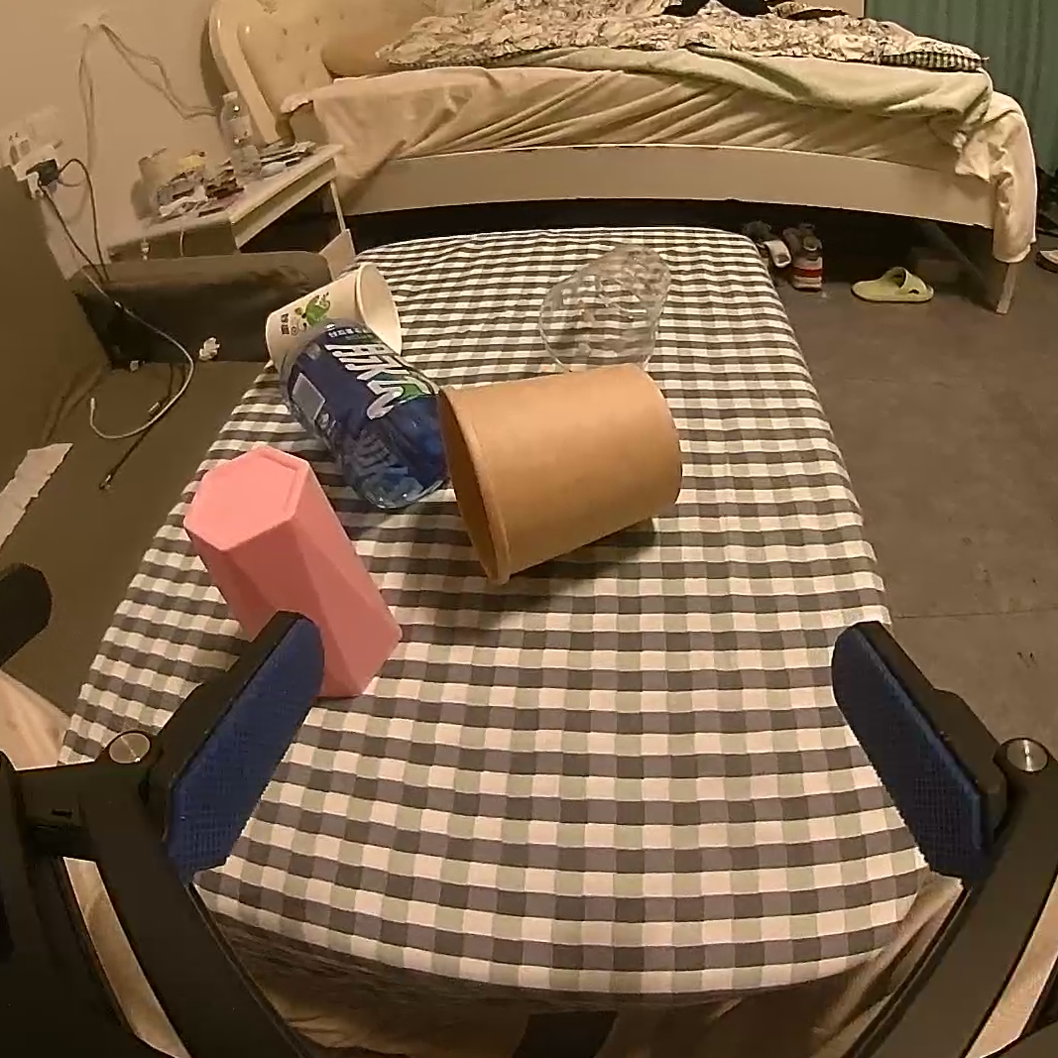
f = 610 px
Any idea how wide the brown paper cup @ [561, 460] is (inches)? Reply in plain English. Best guess: 2.8 inches.
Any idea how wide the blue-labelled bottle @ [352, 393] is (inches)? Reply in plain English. Best guess: 2.3 inches.
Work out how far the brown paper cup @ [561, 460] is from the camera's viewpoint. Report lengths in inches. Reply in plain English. The brown paper cup @ [561, 460] sits about 9.4 inches away.
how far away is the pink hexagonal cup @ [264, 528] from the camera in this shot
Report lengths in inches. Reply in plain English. Close to 7.2 inches.
